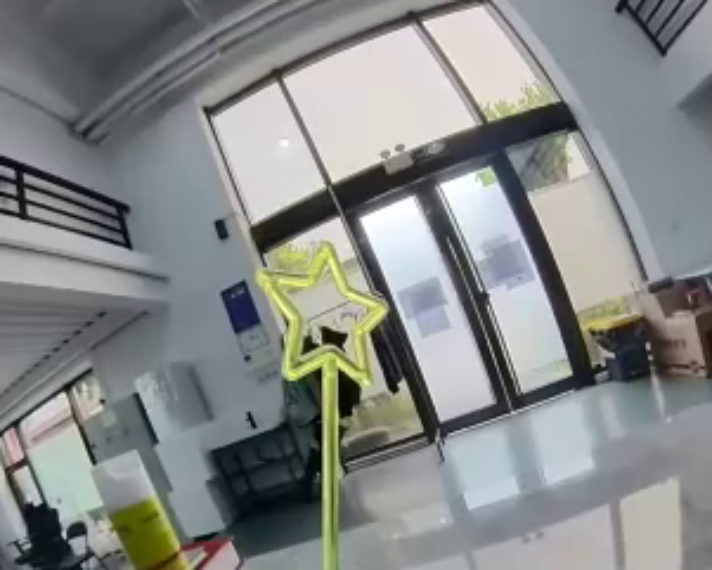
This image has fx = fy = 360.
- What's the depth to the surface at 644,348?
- Roughly 2.70 m
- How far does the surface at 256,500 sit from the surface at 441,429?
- Roughly 1.90 m
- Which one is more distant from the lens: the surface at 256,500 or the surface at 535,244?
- The surface at 535,244
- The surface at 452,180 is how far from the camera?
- Roughly 3.52 m
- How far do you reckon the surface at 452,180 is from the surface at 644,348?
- Roughly 2.31 m
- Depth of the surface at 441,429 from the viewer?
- Roughly 3.09 m
